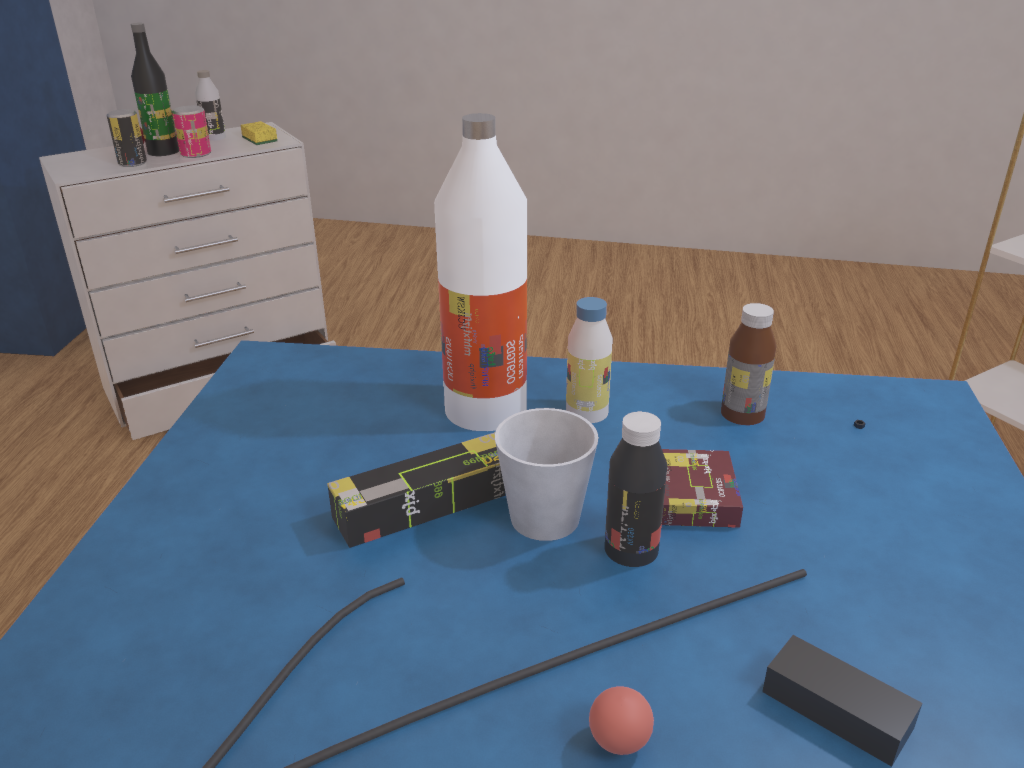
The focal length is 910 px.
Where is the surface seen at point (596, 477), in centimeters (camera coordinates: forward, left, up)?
(87.1, -8.1, -9.0)

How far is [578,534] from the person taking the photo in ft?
2.625

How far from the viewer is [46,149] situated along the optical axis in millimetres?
2630

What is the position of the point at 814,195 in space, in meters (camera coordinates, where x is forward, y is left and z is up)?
(3.220, -1.073, 0.669)

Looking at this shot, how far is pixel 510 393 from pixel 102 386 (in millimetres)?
2018

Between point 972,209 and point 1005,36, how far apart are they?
1.853 ft

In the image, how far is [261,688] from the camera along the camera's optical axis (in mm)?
657

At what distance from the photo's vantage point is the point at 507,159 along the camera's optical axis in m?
3.407

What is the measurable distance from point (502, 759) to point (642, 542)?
22.0 cm

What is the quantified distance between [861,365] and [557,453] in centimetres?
208.2

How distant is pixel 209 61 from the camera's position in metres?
3.477

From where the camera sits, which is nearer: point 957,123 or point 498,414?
point 498,414

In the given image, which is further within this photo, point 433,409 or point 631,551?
point 433,409

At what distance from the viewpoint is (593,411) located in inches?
37.21

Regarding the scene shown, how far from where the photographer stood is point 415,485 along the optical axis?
0.797m

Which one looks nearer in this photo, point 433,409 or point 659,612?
point 659,612

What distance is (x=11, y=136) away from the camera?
2477 millimetres
